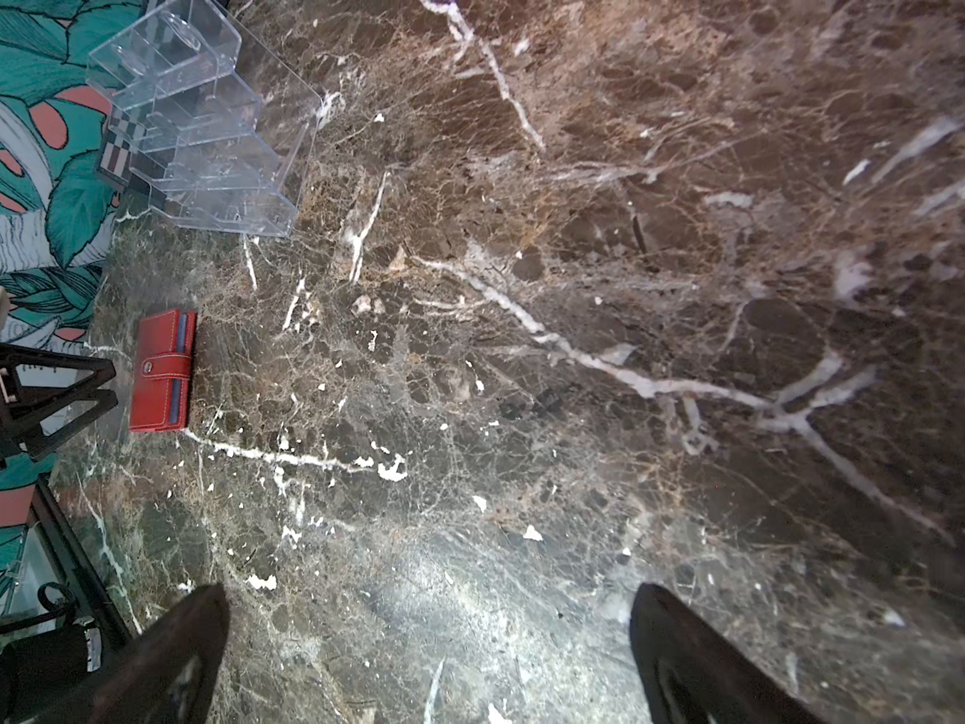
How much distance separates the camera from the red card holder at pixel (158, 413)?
Somewhere near 369mm.
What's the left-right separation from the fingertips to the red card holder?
For the red card holder: 245mm to the left.
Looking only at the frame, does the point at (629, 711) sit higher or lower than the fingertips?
In the frame, the point at (629, 711) appears lower than the fingertips.
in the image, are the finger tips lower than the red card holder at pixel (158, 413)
Yes.
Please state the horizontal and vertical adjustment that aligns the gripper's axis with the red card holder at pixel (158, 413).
Move 245mm to the left and 108mm down.
